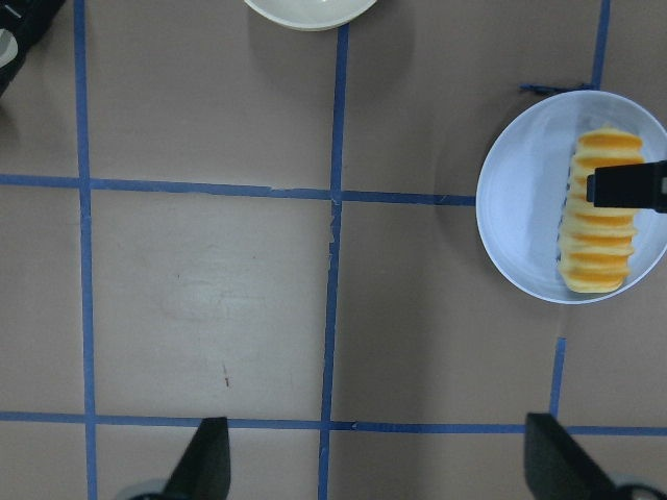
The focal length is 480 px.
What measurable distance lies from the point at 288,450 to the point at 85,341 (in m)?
0.234

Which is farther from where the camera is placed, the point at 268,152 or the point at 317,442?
the point at 317,442

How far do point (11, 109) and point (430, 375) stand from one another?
1.574ft

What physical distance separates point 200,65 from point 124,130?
0.094 m

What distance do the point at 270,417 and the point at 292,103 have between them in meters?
0.316

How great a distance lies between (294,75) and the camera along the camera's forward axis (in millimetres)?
451

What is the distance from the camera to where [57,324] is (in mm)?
479

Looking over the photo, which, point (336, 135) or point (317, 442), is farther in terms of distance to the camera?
point (317, 442)

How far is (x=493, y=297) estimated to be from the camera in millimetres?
493

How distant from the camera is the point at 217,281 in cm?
47.8

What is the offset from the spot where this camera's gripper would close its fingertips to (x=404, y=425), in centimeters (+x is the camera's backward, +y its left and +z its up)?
(-34.9, -6.0, -12.5)

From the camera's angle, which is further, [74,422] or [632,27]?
[74,422]

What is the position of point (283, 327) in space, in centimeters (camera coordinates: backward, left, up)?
(-48.8, 5.3, -7.6)

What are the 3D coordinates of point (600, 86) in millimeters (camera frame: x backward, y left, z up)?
(-466, -255, 160)

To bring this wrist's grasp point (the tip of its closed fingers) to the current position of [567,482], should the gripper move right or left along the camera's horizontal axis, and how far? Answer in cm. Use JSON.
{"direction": "right", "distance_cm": 4.4}

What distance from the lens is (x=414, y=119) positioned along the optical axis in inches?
18.17

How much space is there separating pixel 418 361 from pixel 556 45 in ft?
1.103

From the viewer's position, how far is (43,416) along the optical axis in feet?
1.618

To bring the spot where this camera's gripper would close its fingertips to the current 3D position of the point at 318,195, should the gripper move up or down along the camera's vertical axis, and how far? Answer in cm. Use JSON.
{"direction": "up", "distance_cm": 11.3}

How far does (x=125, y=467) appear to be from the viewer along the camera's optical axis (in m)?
0.505

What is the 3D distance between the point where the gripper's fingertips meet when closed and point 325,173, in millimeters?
334

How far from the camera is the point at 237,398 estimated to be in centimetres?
49.8

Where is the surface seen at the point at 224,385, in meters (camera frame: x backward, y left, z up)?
(-0.496, 0.114, -0.137)

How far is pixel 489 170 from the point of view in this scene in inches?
17.90

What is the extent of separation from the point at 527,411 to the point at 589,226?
208 mm
